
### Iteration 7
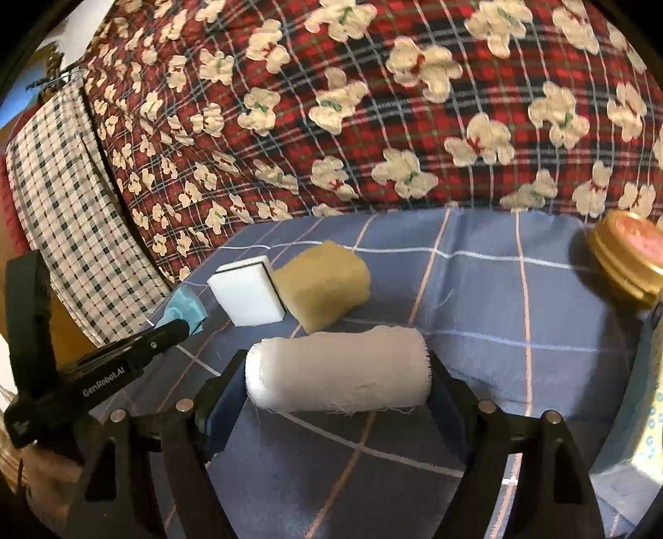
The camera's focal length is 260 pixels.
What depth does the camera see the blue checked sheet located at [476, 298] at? 17.5 cm
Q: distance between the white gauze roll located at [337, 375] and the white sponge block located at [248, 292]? 14.0 cm
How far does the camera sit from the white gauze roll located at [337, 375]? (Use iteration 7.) 9.5 cm
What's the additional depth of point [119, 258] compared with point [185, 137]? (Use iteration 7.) 26.0 cm

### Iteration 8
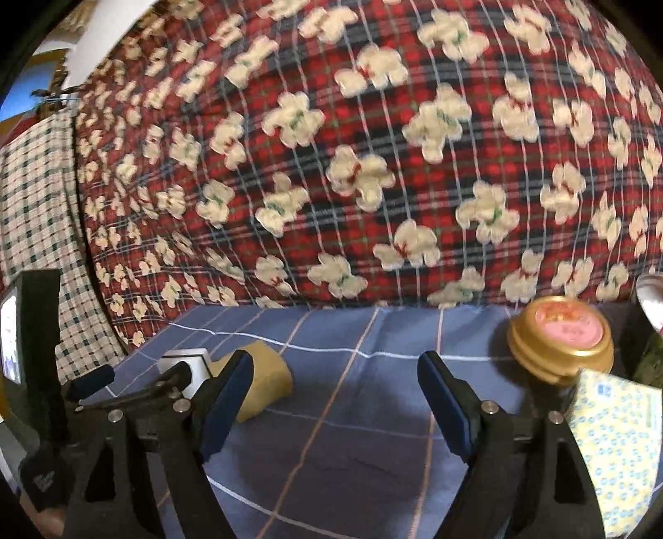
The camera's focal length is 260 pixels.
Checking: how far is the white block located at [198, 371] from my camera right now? 20.6 cm
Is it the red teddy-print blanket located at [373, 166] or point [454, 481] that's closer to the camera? point [454, 481]
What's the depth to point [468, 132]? 19.7 cm
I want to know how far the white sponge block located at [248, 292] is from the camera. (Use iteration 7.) 21.0 cm
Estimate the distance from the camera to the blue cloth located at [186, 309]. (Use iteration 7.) 18.7 cm

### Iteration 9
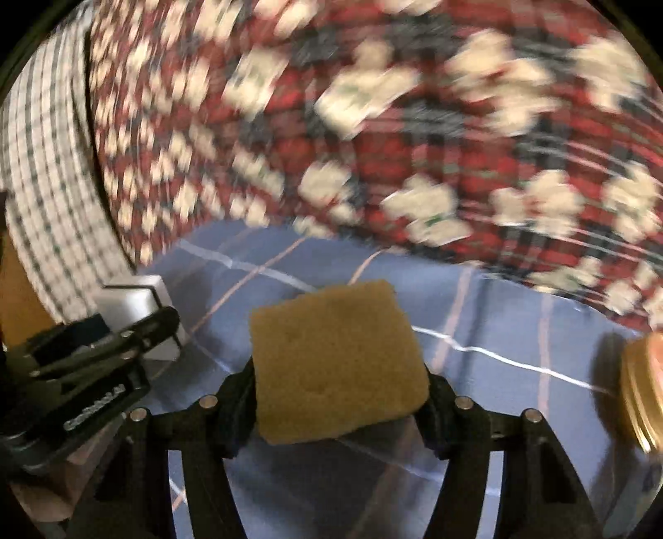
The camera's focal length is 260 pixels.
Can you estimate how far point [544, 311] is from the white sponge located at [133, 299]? 31.7 cm
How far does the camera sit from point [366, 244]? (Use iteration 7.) 27.7 cm
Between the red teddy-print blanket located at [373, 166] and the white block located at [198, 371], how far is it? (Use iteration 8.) 26.8 cm
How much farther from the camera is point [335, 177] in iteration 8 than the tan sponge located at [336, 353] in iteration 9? 17.3 cm
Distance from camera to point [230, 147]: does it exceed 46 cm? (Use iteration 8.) no
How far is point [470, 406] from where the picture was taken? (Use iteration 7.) 6.9 cm
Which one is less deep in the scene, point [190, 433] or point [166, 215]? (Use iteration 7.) point [190, 433]
